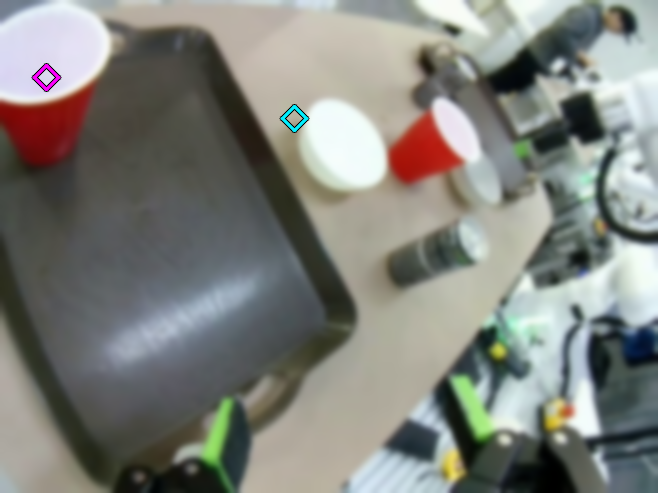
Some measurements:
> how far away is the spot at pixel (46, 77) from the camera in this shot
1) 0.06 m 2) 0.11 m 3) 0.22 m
3)
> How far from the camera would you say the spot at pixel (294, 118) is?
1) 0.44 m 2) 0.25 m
1)
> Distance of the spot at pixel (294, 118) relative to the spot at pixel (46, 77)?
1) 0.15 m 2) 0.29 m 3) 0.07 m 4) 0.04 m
2)
